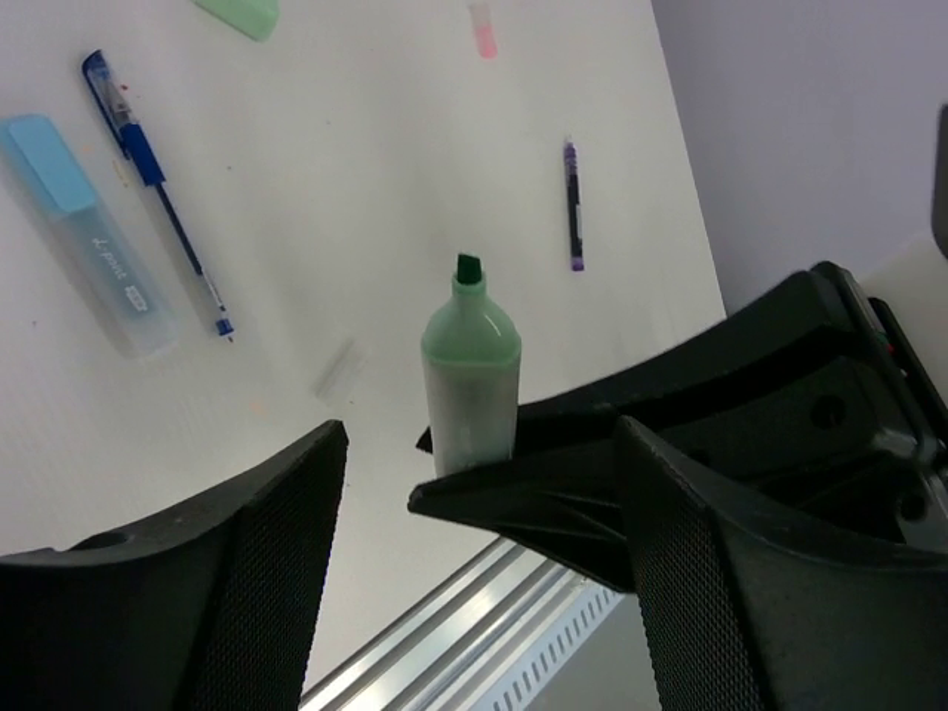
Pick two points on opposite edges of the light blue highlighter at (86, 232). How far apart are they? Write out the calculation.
True size ≈ 2.5 cm
Edges: (64, 247), (111, 218)
Apparent size = sqrt((111 - 64)^2 + (247 - 218)^2) = 55 px
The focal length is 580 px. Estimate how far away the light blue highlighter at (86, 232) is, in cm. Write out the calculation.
Distance = focal length * true size / apparent size = 580 * 2.5 / 55 = 26.4 cm
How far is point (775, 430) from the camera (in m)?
0.131
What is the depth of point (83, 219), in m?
0.267
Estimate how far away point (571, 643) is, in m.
0.490
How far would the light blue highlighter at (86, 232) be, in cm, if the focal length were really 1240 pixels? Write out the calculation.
Distance = focal length * true size / apparent size = 1240 * 2.5 / 55 = 56.4 cm
